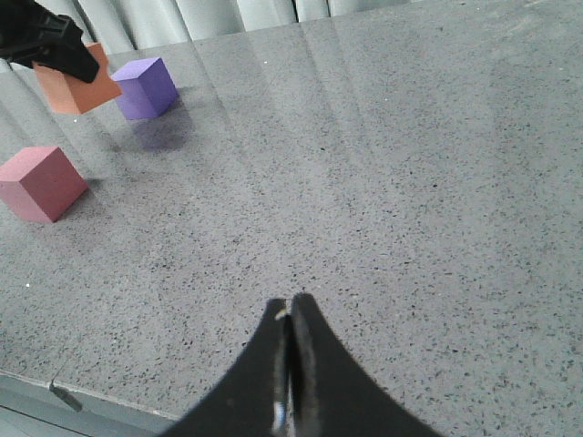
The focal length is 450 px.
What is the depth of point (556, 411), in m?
0.22
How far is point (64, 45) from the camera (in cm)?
43.5
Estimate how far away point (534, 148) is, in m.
0.36
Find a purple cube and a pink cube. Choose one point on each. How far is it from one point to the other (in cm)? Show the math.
Purple cube: at (144, 79), depth ~ 59.3 cm
Pink cube: at (41, 182), depth ~ 47.0 cm
Gap across the image ~ 15.7 cm
Depth gap = 59.3 - 47.0 = 12.3 cm
Total distance = sqrt(gap across the image**2 + depth gap**2) = sqrt(15.7**2 + 12.3**2) = 19.9 cm
